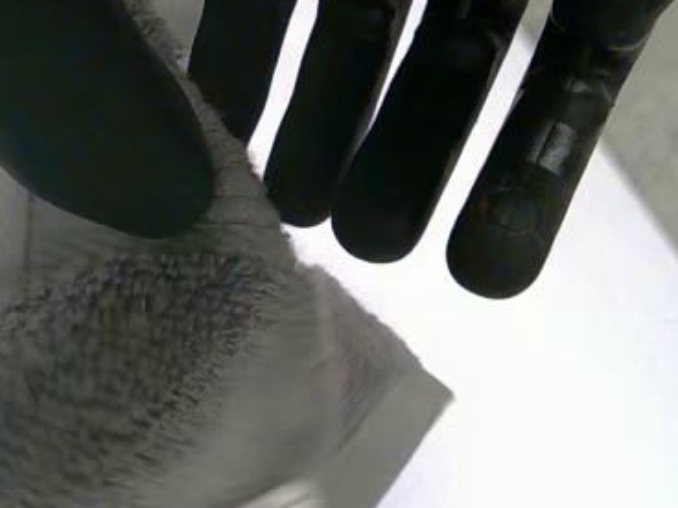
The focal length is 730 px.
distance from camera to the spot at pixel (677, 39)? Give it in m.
0.69 metres.

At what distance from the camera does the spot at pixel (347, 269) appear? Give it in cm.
47 centimetres.

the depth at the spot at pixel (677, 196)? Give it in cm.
71 centimetres.

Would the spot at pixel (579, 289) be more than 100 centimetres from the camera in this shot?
No.

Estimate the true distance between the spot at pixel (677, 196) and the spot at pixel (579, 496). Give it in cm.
34 centimetres.

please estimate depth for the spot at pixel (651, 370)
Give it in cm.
61 centimetres.

